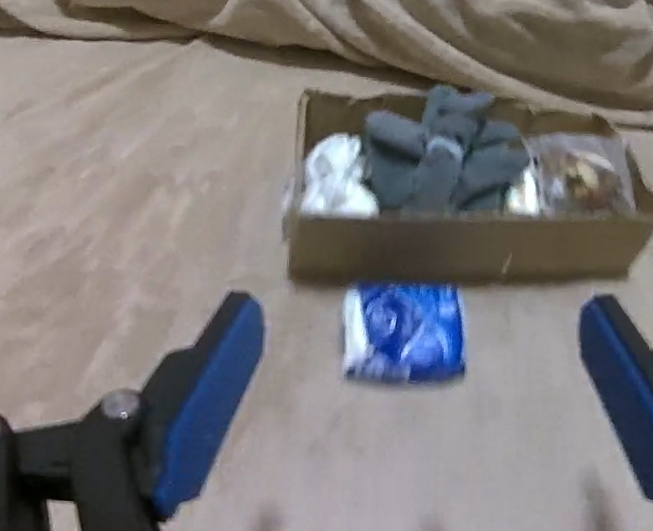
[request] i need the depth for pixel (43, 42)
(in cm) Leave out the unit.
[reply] 51
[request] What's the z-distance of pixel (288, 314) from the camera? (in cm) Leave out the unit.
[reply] 32
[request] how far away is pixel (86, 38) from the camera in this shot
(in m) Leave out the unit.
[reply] 0.51
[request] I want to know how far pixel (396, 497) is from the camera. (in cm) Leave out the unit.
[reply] 26
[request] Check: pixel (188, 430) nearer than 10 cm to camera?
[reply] Yes.
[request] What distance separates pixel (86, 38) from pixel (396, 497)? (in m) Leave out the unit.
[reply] 0.56
